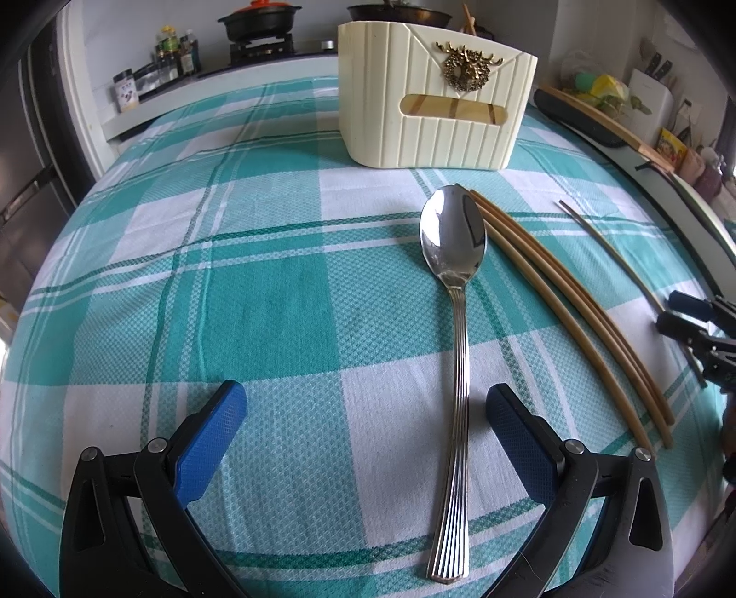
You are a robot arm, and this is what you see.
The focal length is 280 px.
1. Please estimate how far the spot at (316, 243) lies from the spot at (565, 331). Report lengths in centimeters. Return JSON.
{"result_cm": 15.2}
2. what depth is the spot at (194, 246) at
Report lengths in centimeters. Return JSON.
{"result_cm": 15.9}
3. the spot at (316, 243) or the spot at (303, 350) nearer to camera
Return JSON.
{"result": "spot at (303, 350)"}
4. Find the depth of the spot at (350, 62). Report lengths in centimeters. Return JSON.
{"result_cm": 15.8}
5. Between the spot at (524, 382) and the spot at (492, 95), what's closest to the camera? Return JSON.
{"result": "spot at (524, 382)"}
